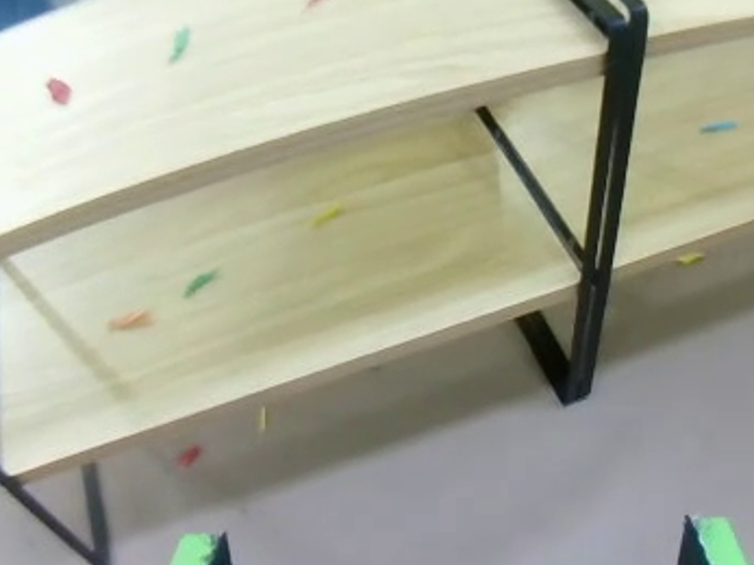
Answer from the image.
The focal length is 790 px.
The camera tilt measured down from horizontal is 51 deg.
